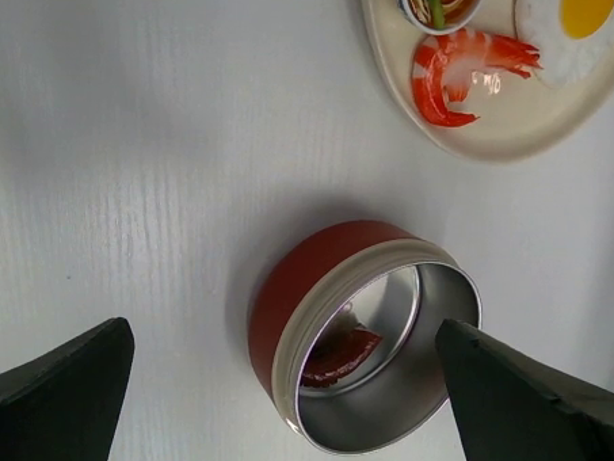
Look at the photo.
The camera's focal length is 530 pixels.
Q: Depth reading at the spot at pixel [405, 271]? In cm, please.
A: Maybe 29.3cm.
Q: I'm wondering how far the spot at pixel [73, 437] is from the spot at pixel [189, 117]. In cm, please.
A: About 14.3cm, straight-line.
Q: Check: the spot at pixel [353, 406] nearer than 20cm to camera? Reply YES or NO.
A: NO.
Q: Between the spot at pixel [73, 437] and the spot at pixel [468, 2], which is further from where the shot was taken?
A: It would be the spot at pixel [468, 2].
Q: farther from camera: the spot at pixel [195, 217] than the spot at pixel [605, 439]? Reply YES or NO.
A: YES.
